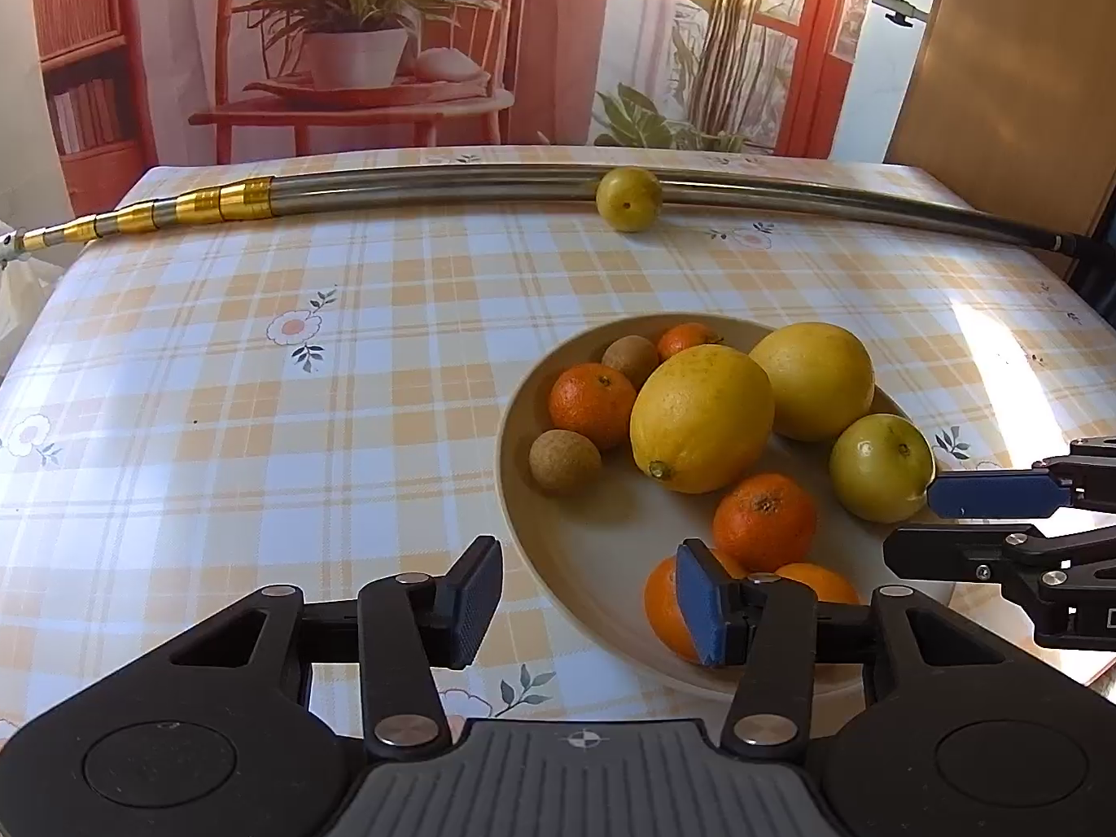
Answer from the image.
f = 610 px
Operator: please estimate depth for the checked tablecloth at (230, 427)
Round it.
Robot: Roughly 25cm.
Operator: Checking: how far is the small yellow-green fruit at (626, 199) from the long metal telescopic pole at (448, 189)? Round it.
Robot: Roughly 13cm.
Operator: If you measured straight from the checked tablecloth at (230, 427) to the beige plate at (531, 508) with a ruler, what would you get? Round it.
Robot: Roughly 15cm.
